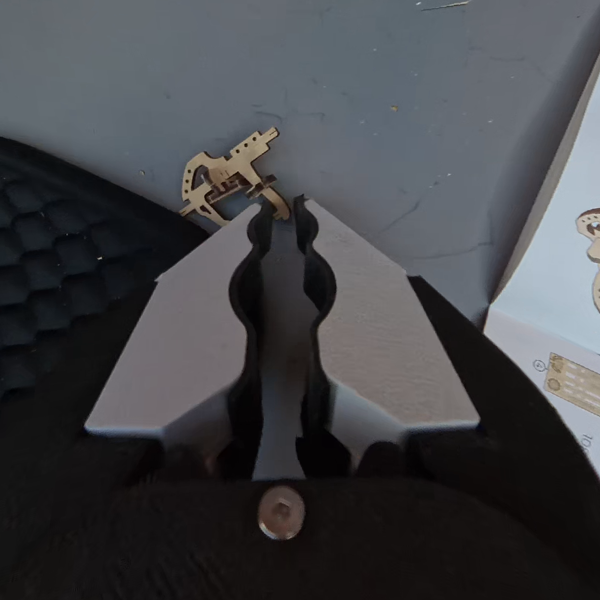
The surface at x=529, y=1 lies at roughly 14.1 cm from the camera.
In terms of distance to the camera, between the surface at x=319, y=280 and the surface at x=437, y=223 the larger belongs to the surface at x=437, y=223.
Between the surface at x=5, y=452 and the surface at x=132, y=85, the nearer to the camera turns out to be the surface at x=5, y=452.
The surface at x=465, y=220 appears at a camera distance of 14.3 cm.
The z-distance from the camera to the surface at x=597, y=324 is 12.9 cm.
